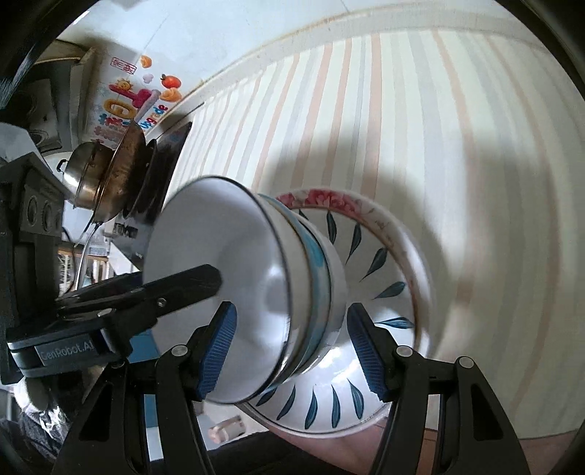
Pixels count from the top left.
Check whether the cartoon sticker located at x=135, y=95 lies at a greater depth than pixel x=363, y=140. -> Yep
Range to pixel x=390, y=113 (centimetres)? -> 17.5cm
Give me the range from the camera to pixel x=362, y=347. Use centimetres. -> 9.1cm
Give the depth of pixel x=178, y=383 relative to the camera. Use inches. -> 2.2in
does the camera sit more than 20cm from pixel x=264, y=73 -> Yep
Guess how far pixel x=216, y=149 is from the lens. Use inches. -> 13.3in
